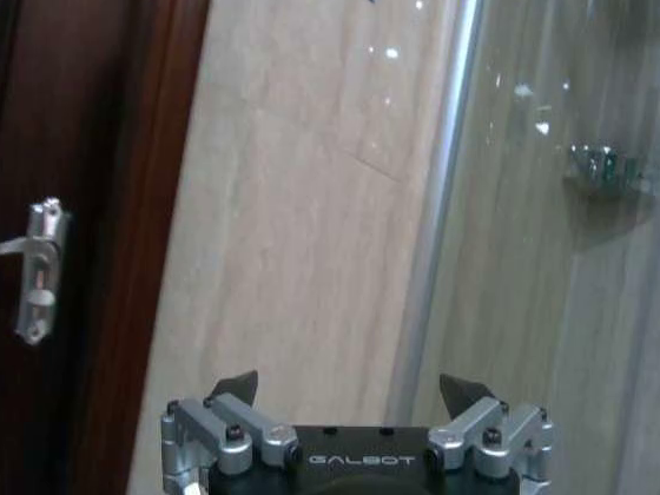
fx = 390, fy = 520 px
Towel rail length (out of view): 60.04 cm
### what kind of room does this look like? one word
Bathroom

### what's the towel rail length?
60.04 cm

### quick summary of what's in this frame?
A tilted view of a dark wooden door with a silver handle, a beige wall and a glass panel with a metal fixture behind it, with a gripper at the bottom edge.

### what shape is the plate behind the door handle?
It's a long, narrow plate.

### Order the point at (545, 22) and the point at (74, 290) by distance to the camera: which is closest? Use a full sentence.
Of the point at (545, 22) and the point at (74, 290), the lower depth value goes to the point at (74, 290).

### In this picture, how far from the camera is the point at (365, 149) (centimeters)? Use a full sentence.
From the lens, the point at (365, 149) is about 65 cm away.

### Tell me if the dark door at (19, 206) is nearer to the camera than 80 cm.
Yes

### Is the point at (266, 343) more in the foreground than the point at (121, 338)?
No

